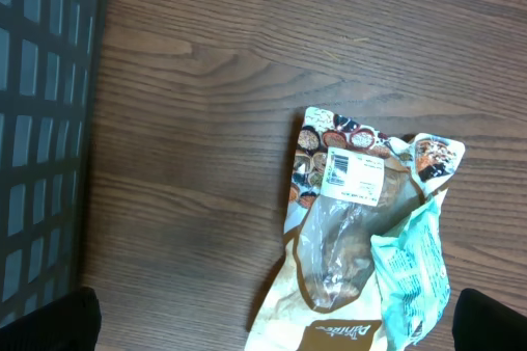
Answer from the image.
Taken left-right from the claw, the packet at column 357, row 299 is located 3 inches right.
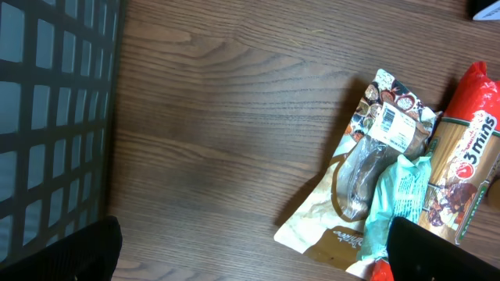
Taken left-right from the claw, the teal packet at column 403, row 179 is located 6 inches right.
